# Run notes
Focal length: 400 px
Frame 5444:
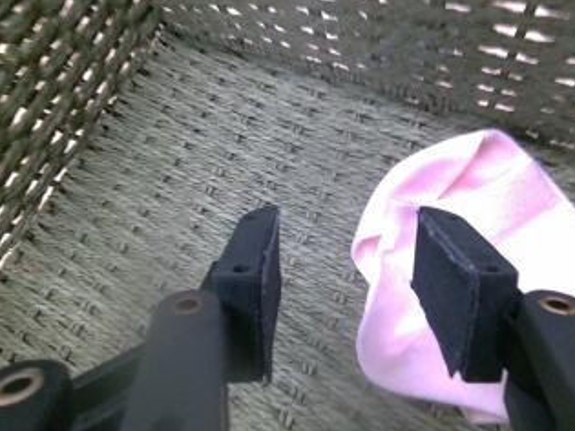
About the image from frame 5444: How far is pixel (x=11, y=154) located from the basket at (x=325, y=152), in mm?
About 145 millimeters.
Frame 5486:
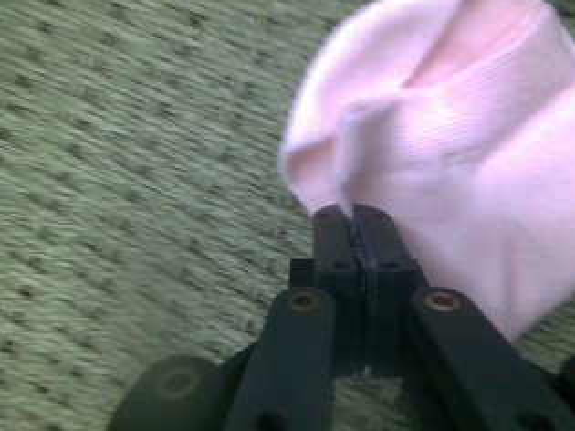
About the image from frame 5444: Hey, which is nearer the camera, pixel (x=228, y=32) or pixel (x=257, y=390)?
Pixel (x=257, y=390).
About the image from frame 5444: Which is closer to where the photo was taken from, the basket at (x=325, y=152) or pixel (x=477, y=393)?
Pixel (x=477, y=393).
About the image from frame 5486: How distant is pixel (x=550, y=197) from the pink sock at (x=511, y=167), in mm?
About 10 millimeters.
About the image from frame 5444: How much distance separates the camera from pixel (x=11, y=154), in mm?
About 190 millimeters.
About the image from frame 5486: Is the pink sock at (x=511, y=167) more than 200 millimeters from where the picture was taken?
No.
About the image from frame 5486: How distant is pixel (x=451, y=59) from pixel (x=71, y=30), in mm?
About 126 millimeters.
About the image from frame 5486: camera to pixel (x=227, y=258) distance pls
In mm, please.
About 125 millimeters.
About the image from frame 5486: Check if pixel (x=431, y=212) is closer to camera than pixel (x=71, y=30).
Yes.
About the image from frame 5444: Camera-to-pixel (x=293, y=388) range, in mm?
About 158 millimeters.
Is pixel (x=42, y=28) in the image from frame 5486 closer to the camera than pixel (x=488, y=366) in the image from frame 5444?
No.
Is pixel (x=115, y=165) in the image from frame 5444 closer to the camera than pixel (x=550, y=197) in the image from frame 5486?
No.
